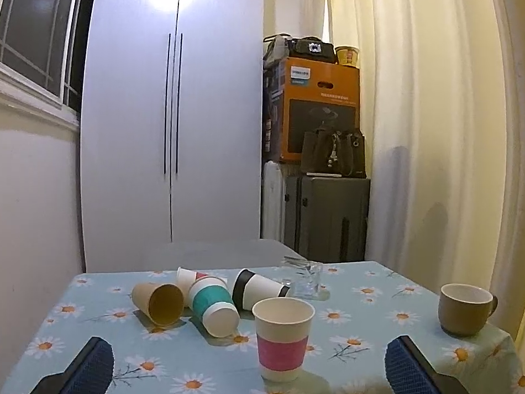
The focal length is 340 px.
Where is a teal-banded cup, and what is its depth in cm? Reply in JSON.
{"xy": [211, 303], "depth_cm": 50.8}
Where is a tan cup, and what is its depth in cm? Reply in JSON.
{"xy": [466, 308], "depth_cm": 46.5}
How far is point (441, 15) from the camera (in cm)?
98.6
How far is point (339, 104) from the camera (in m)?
1.59
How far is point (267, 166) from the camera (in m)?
1.85
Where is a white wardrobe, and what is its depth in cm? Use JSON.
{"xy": [171, 106], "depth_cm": 168.5}
